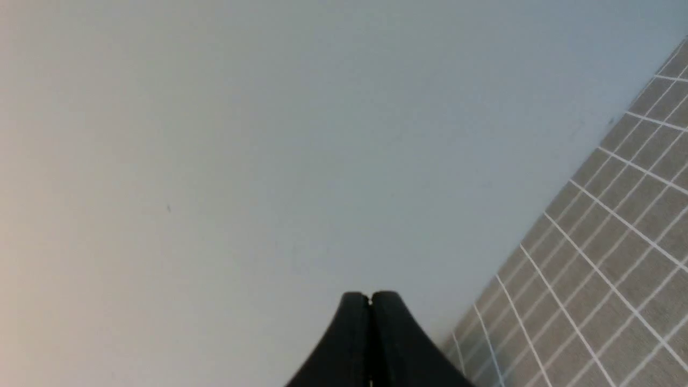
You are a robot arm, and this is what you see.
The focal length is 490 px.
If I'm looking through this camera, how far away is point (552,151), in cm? 53.1 centimetres
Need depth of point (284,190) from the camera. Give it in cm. 54.0 centimetres
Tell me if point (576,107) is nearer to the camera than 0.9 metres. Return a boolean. True
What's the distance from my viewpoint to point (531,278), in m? 0.514 metres
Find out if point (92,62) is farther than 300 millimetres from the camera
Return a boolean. True
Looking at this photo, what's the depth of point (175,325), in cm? 61.0 centimetres
